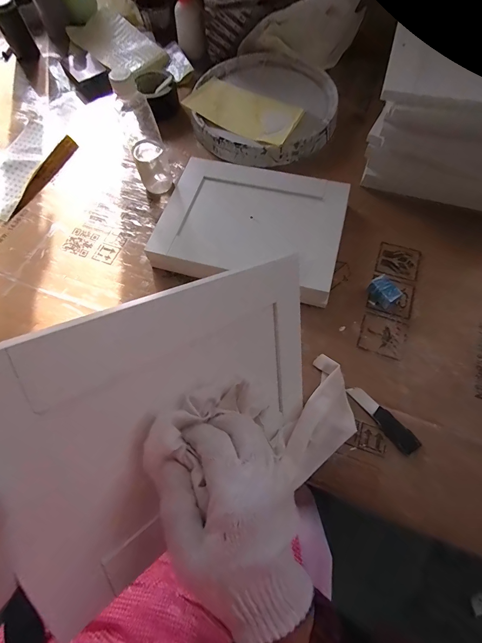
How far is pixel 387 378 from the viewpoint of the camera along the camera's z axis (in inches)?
16.25

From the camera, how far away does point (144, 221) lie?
542 mm

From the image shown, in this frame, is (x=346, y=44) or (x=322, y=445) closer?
(x=322, y=445)

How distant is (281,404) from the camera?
351 millimetres

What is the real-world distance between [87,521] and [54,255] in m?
0.443

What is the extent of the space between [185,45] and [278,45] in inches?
8.21

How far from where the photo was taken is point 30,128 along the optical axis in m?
0.630

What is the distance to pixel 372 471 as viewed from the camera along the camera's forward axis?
1.211 feet

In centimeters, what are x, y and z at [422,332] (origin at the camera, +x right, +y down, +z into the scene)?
(26.2, 1.6, 43.8)

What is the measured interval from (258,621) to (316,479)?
0.647 ft

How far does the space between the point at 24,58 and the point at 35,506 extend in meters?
0.933

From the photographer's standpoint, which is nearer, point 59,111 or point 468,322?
point 468,322

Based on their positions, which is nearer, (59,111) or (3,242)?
(3,242)

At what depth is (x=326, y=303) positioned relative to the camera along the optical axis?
456 millimetres

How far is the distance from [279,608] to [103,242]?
53.0 cm

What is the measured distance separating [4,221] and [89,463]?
1.774ft

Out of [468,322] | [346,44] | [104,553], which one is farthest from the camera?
[346,44]

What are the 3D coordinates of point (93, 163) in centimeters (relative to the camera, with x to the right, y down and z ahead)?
(-28.8, -30.8, 59.3)

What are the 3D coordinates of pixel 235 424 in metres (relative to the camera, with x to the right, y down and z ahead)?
(-0.004, 0.080, 0.233)

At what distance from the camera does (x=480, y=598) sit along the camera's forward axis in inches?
35.38

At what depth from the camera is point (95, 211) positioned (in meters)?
0.549

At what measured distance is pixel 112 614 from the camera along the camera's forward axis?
28.2 cm

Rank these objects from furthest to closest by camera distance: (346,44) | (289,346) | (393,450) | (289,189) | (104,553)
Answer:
1. (346,44)
2. (289,189)
3. (393,450)
4. (289,346)
5. (104,553)
